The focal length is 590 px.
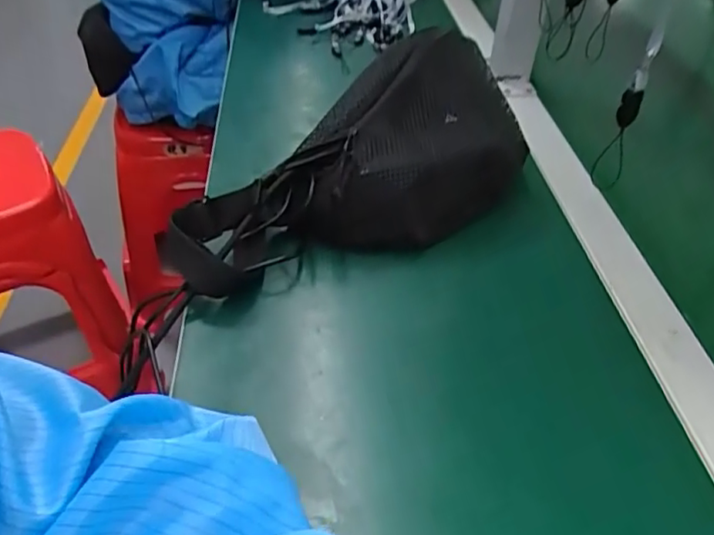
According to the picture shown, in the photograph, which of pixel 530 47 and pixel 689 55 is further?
pixel 689 55

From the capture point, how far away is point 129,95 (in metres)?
1.063

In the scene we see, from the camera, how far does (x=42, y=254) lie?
100.2cm

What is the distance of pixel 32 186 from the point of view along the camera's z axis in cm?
93.2

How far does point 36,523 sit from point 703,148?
1.158m

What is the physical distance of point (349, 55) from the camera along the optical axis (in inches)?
27.73

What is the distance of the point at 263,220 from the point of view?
42.3 centimetres

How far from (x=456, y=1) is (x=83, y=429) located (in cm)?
80.6

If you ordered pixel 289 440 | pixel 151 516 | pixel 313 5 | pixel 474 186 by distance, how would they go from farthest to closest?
pixel 313 5
pixel 474 186
pixel 289 440
pixel 151 516

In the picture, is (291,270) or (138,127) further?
(138,127)

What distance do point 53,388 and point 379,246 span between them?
25.0 centimetres

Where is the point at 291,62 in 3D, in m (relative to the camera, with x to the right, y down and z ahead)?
(-0.075, -0.233, 0.672)

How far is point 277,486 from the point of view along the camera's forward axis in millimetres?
243

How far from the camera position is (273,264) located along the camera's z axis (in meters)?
0.410

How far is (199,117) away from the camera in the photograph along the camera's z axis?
1037 mm

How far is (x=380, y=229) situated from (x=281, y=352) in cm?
12.5

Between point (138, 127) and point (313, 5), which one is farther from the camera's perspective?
point (138, 127)

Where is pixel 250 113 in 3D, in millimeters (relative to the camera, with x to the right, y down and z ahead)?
(-101, -146, 561)

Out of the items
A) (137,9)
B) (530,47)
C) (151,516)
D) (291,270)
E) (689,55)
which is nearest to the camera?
(151,516)

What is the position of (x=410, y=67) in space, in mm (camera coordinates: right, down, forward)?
(41, -155, 459)

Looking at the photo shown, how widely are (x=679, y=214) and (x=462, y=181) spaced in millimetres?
794

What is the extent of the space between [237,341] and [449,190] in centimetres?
19.9

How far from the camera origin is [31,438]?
0.788ft
